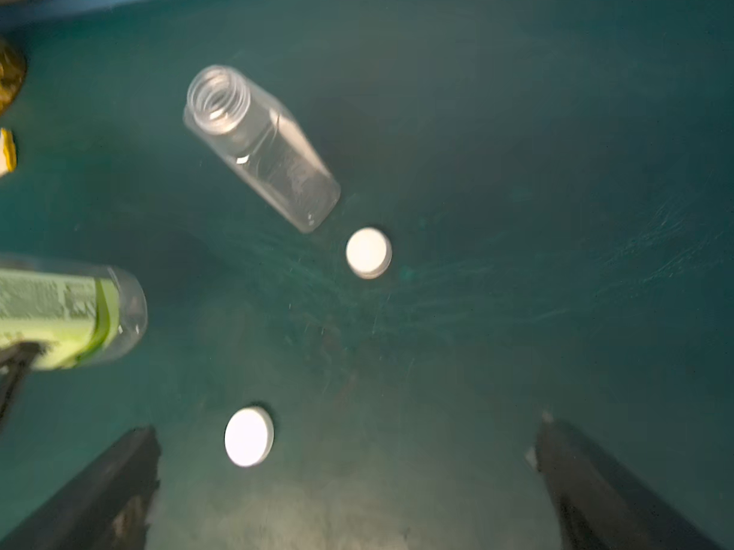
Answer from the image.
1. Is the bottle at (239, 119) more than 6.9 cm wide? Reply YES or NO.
NO
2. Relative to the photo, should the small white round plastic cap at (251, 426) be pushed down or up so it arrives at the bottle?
Up
